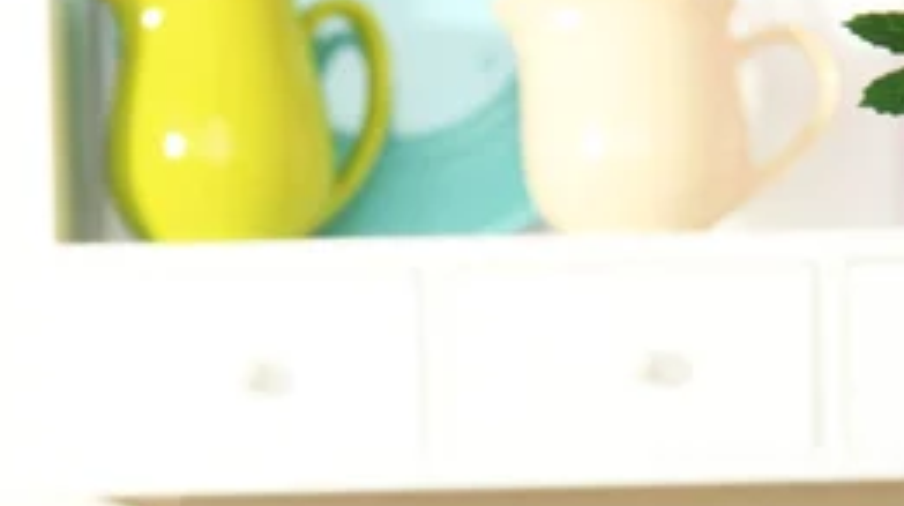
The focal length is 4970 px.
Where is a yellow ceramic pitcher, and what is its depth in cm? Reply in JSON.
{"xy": [230, 102], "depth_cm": 158.1}
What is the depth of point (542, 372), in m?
1.57
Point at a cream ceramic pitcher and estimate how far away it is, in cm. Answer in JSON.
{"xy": [645, 102], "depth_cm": 156.6}
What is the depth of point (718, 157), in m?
1.58
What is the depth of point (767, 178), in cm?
159.7
